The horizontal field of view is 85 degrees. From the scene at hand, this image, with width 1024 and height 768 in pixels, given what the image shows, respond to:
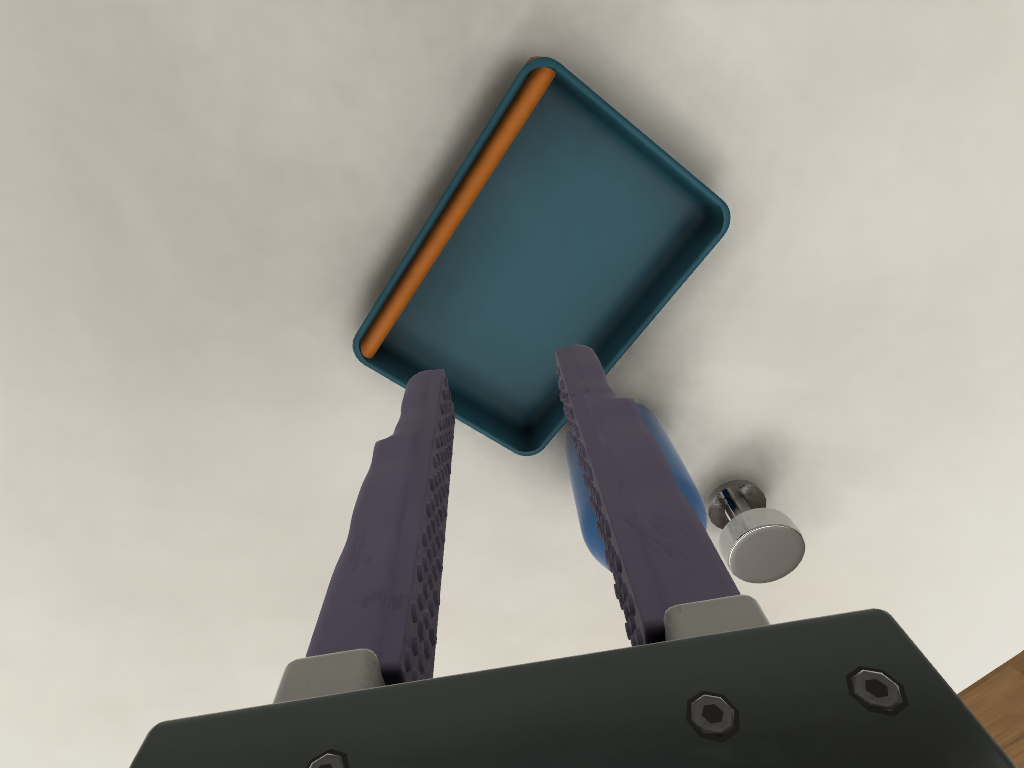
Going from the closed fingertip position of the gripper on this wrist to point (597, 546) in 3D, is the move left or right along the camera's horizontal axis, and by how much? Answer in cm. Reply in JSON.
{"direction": "right", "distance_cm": 3.6}

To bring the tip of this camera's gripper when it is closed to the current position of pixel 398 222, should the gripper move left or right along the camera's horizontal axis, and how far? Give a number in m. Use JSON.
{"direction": "left", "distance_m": 0.046}

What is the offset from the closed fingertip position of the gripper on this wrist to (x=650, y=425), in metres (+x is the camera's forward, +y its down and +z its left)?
(0.088, 0.019, -0.066)

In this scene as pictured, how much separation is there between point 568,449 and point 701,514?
2.91 inches

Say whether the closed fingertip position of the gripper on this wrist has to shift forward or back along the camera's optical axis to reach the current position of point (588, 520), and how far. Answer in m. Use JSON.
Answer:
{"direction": "forward", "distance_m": 0.056}

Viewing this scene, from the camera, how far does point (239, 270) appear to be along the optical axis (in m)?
0.247

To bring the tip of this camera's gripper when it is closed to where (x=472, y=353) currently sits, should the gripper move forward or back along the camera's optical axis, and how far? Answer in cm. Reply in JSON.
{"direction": "forward", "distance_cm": 9.5}

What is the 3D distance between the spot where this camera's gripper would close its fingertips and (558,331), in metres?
0.098

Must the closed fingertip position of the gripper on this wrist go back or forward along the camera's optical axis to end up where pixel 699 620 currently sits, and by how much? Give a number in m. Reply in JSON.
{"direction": "back", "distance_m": 0.097}

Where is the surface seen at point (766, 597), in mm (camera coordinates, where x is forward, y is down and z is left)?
(342, 131, -156)

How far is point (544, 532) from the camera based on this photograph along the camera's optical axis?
1.034 ft

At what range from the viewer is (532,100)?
0.200 meters

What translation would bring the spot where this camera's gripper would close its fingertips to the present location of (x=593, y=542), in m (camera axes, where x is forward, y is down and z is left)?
(0.054, 0.064, -0.035)

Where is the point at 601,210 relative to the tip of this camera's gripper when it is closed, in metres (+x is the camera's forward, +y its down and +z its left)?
(0.069, -0.074, -0.041)

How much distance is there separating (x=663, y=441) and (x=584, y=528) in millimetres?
54

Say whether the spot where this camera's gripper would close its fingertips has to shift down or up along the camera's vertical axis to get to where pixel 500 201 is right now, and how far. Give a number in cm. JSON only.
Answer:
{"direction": "up", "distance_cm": 7.7}

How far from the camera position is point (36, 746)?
1.255ft

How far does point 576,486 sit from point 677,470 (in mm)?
45

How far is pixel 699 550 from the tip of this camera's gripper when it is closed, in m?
0.094

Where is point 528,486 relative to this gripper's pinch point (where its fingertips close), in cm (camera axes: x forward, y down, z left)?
(13.3, 5.6, -1.1)
